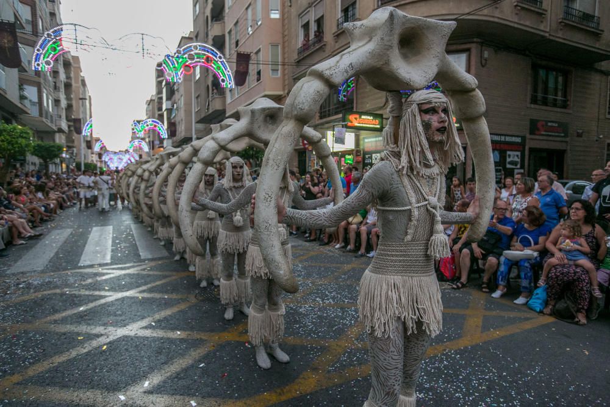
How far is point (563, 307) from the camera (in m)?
4.621
